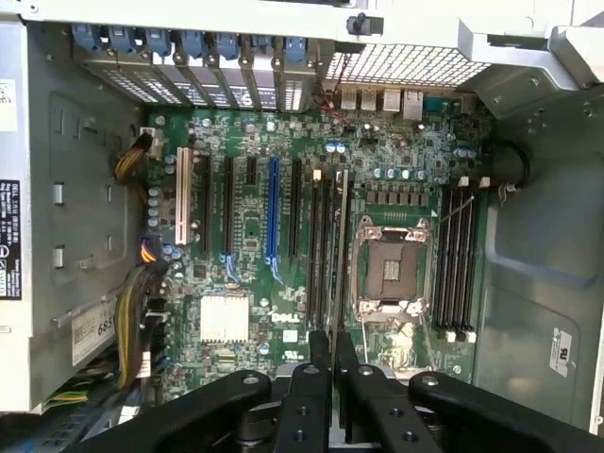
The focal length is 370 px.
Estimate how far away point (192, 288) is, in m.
0.349
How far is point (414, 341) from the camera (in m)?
0.364
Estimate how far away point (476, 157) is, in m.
0.352
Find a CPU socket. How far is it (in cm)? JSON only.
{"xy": [389, 254], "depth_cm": 35.4}
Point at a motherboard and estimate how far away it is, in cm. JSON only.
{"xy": [294, 224], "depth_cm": 34.2}
